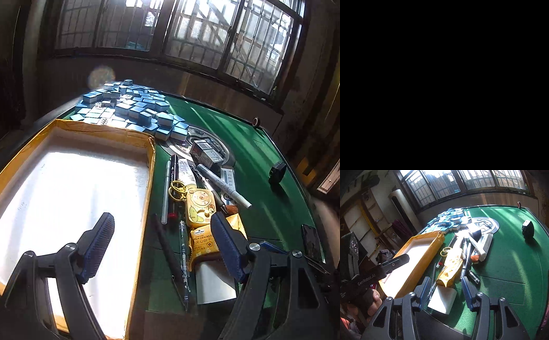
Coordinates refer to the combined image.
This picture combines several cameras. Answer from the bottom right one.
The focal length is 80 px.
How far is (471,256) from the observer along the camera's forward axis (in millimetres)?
208

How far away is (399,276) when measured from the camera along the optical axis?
0.29 meters

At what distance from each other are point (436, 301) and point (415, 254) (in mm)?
267

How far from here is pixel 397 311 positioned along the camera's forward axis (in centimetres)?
6.2

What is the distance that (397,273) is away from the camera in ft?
1.03

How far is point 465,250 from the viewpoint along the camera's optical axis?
0.22 metres

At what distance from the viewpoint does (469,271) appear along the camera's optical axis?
18.8 cm

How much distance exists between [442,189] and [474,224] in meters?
1.69

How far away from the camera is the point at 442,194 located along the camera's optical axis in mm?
1375

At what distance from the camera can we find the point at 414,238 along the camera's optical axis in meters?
0.44

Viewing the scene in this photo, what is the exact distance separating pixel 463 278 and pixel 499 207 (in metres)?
0.68

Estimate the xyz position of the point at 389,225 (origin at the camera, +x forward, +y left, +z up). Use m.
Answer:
(0.917, 0.843, 0.497)

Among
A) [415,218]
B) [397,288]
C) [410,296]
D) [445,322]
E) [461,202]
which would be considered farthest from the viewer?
[415,218]

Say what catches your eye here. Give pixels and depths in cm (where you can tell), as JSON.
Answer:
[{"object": "cracker pack", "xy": [451, 273], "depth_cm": 18.5}, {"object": "white block", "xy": [443, 299], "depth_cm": 14.6}, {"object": "green felt table", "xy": [503, 261], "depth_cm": 17.2}, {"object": "black tape measure", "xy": [528, 228]}]

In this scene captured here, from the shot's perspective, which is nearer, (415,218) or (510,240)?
(510,240)

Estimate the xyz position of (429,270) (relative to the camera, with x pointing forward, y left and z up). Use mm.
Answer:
(261, 50, -40)

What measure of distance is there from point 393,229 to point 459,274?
1.21m

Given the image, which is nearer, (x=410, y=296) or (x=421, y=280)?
(x=410, y=296)
